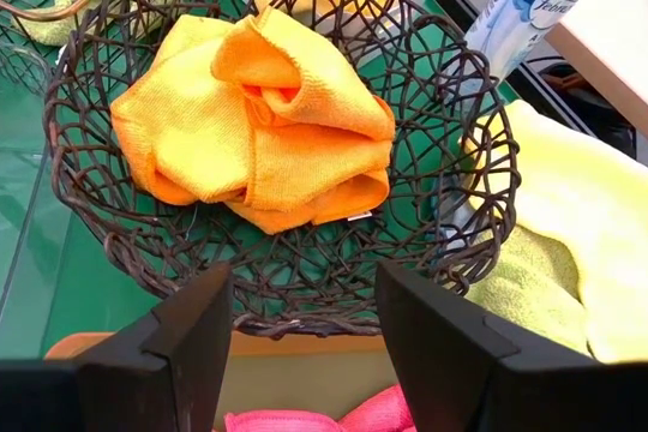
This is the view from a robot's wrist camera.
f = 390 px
lateral/vertical alignment correction for the orange towel at (253, 126) Answer: Left 0.022 m / up 0.020 m
Measure the sideways offset of the pale green towel at (526, 292) from the jaws. Answer: Right 0.162 m
Are the gripper fingertips closer than 0.16 m to the yellow towel at (587, 191)? Yes or no? Answer: No
